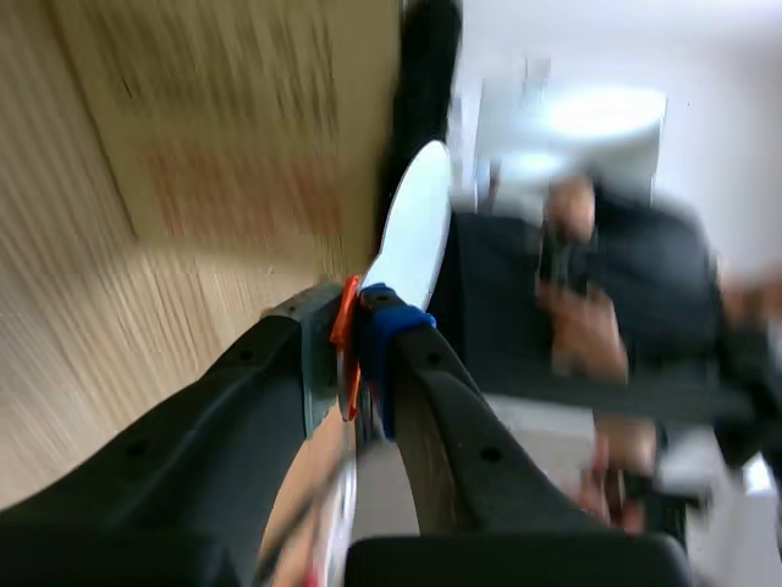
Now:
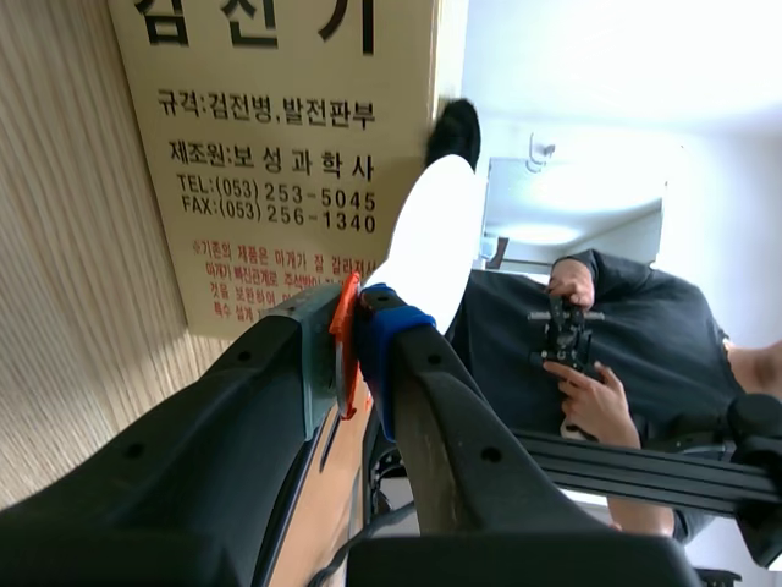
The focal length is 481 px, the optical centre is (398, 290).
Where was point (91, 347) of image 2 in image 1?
[18, 262]
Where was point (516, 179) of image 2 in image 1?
[511, 100]
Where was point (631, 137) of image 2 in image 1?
[633, 52]
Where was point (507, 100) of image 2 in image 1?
[503, 12]
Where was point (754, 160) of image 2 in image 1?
[761, 75]
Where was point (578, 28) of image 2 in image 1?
out of view
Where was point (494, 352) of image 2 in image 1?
[485, 278]
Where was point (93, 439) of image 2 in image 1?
[36, 363]
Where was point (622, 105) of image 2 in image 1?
[625, 16]
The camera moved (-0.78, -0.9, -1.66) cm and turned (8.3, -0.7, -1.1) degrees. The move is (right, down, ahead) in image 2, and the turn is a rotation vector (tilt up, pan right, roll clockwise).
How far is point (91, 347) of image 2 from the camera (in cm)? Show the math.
In image 1: (18, 262)
Lens distortion: small
Without the rotation = (18, 262) rotated by (-8.3, 0.7, 1.1) degrees = (27, 325)
Shift in x = 27 - 91 = -64 px
Pixels from centre = 27 - 398 = -371 px
Depth = (focal length * move right - pixels from centre * move ahead) / shift = (481 * (-0.78) - (-371) * (-1.66)) / (-64) = (-375.18 - 615.86) / (-64) = -991.04 / (-64) = 15.5 cm
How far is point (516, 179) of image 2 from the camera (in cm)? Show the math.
In image 1: (511, 100)
Lens distortion: small
Without the rotation = (511, 100) rotated by (-8.3, 0.7, 1.1) degrees = (515, 178)
Shift in x = 515 - 516 = -1 px, too small to triangulate
Depth by eye ≈ 273.1 cm
